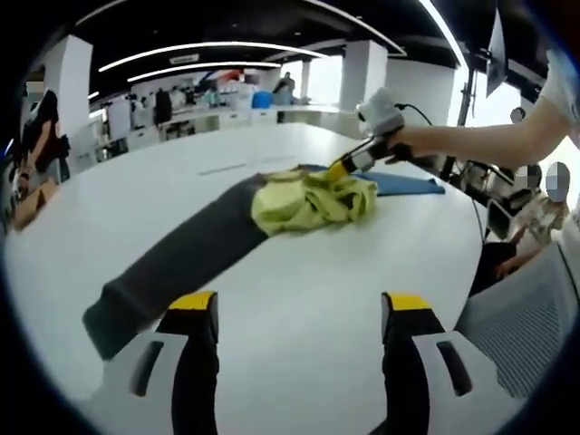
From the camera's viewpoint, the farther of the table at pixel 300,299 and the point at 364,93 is the point at 364,93.
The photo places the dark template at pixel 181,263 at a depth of 22 cm.
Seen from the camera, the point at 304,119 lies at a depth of 275 cm.
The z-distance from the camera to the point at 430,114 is 308 cm.
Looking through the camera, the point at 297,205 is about 31 cm away.
